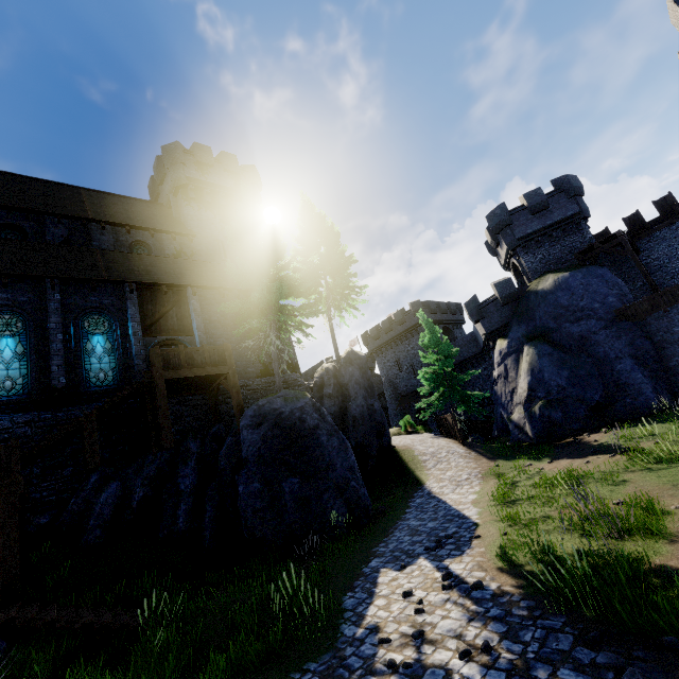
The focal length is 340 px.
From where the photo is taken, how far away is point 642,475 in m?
9.95

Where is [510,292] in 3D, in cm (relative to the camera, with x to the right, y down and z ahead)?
(1331, -367, 2638)

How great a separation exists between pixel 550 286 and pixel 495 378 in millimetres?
7500

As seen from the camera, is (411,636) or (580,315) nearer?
(411,636)

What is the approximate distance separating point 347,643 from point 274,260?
53.3 ft

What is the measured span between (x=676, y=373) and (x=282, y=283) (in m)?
21.7

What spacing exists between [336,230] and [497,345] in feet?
49.9

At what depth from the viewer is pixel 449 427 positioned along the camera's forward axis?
77.8ft

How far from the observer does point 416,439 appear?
81.3ft

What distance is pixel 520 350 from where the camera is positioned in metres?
23.9

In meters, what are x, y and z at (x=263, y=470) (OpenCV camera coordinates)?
(-3.07, 5.30, 13.73)

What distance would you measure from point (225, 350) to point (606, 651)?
1453 centimetres

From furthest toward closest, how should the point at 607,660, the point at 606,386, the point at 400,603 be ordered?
the point at 606,386 → the point at 400,603 → the point at 607,660

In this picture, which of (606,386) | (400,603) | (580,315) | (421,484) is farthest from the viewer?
(580,315)

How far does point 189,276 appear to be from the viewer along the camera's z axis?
65.1 ft

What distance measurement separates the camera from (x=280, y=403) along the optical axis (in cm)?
1445

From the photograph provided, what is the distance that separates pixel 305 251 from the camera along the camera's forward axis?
75.5 ft

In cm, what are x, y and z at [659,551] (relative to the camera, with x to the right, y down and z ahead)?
(573, 379, 609)

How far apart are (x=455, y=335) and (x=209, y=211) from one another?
35.1m

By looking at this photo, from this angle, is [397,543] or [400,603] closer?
[400,603]

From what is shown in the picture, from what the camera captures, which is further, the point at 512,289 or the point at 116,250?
the point at 512,289

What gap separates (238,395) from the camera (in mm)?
15008

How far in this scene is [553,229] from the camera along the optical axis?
26.5 metres
